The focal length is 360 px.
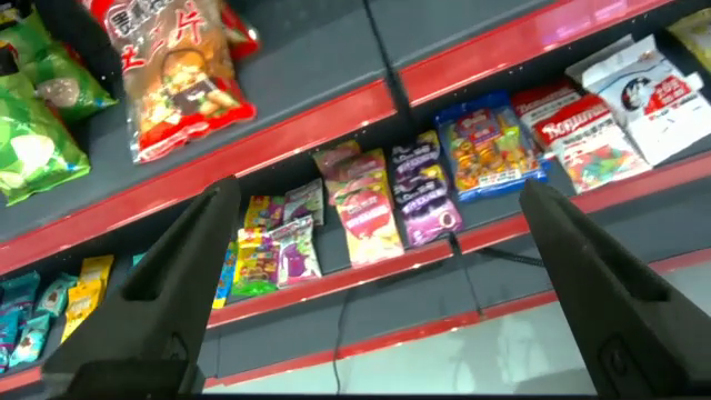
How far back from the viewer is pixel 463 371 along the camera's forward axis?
3.363ft

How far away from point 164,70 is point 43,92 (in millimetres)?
282

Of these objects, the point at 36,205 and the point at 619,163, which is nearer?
the point at 36,205

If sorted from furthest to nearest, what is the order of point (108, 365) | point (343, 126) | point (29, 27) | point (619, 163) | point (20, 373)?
point (20, 373) > point (619, 163) > point (29, 27) > point (343, 126) > point (108, 365)

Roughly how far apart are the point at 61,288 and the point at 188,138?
861 millimetres

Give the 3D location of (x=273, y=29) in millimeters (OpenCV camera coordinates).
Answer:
(-115, -255, 514)

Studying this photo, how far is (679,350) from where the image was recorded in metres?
0.069

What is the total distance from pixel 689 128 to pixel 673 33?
0.795ft

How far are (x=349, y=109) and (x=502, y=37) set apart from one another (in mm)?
162

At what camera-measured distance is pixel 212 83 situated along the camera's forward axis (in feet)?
1.347

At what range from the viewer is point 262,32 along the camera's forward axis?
0.519m

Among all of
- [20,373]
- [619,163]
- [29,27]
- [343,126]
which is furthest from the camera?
[20,373]

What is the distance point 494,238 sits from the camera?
69.3cm

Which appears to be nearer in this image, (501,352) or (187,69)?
(187,69)

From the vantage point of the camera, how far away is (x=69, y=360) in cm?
6.6

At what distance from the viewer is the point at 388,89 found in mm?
378

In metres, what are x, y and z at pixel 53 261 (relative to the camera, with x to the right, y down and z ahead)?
(-0.851, 0.143, 1.035)

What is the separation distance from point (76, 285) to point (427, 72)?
106.6 centimetres

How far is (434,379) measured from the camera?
1.040 meters

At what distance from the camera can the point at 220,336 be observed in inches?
48.18

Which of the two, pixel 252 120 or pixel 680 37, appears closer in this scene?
pixel 252 120

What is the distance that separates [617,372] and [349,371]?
3.731 feet

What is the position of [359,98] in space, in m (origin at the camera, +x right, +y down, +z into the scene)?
(0.004, -0.116, 0.381)
